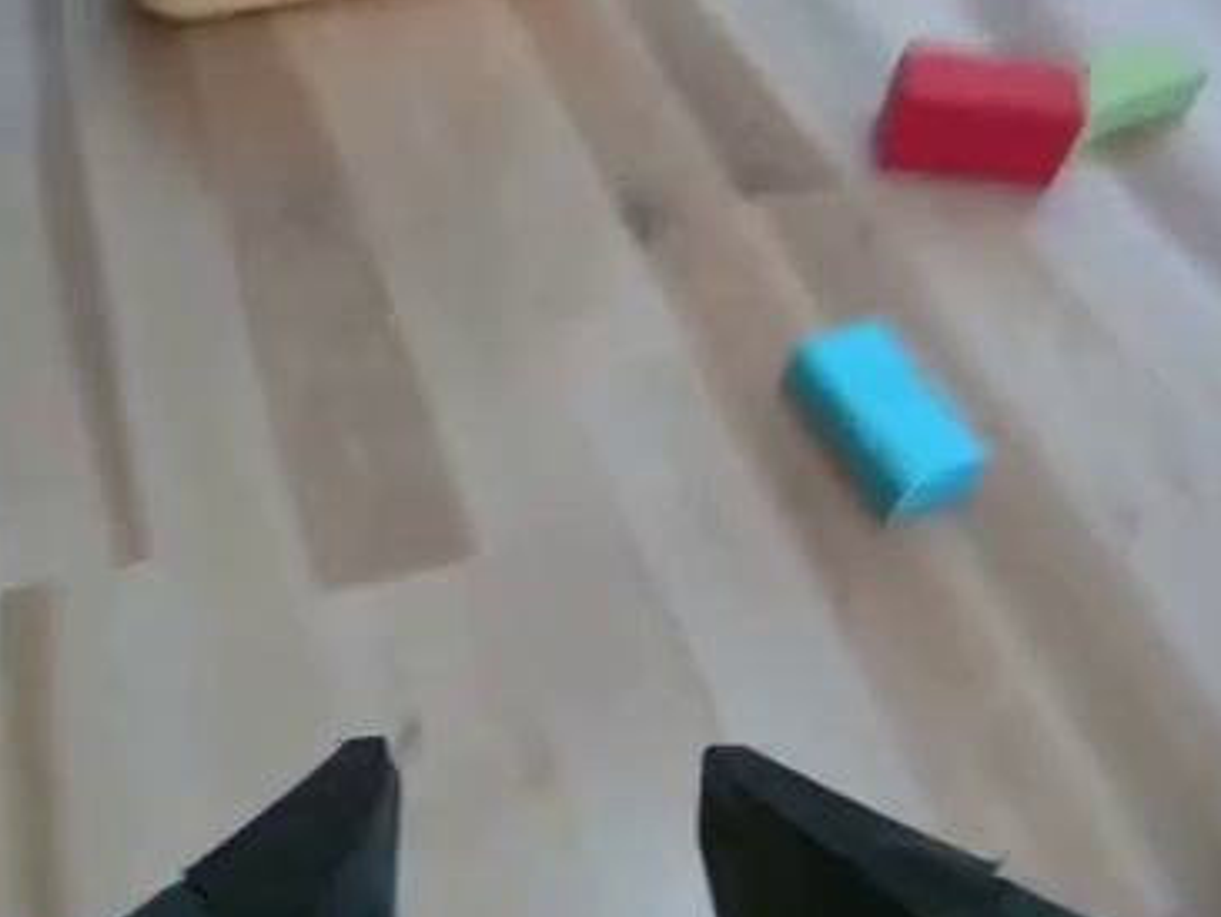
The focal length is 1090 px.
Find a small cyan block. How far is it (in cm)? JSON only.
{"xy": [891, 423], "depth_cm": 31.3}
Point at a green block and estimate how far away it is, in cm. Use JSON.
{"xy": [1142, 78], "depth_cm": 39.3}
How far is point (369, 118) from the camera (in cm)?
41.6
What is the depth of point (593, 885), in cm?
26.1
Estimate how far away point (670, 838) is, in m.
0.267
